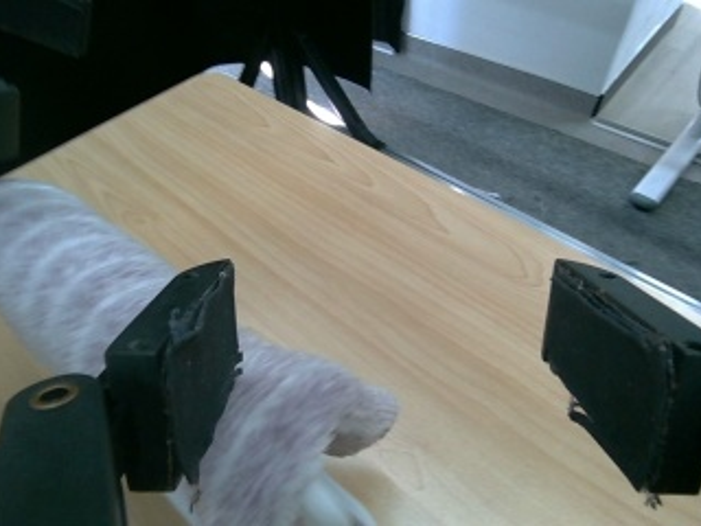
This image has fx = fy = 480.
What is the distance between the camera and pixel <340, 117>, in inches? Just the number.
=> 57.1
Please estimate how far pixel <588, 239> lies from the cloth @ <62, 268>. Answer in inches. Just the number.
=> 49.5
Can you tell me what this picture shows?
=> Two black gripper fingers hover over a light wooden table with a blurry, fluffy pale cloth-like item on the left, and a grey floor is visible beyond.
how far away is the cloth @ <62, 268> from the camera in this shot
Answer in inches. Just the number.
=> 5.1
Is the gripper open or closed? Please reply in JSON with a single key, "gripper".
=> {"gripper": "open"}
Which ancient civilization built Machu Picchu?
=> The Inca
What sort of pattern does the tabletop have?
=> Light wood grain
